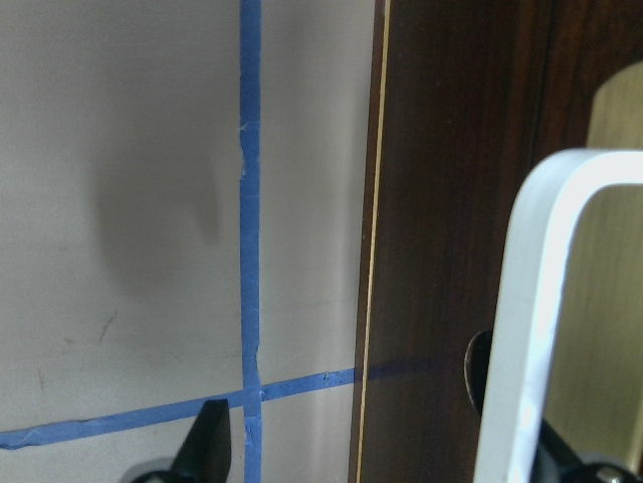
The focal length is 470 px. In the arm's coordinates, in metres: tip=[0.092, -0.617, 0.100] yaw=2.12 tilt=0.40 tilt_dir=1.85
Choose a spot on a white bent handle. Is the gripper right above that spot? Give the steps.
White bent handle: pixel (555, 195)
Spot straight below the gripper: (274, 309)
Offset right in the image ≈ 0.020 m
Offset up in the image ≈ 0.078 m
Image right, in the arm's axes = (cos(yaw), sin(yaw)) = (cos(2.12), sin(2.12)) = (-0.522, 0.853)
Image up, in the arm's axes = (-sin(yaw), cos(yaw)) = (-0.853, -0.522)
Move = offset right × image right + offset up × image up = 0.020 × (-0.522, 0.853) + 0.078 × (-0.853, -0.522) = (-0.077, -0.024) m
Target = tip + move = (0.092, -0.617) + (-0.077, -0.024) = (0.015, -0.641) m
Length of the move = √((-0.077)² + (-0.024)²) = 0.081 m
Lined up (within 0.02 m)? 0.081 ≥ 0.02, so no
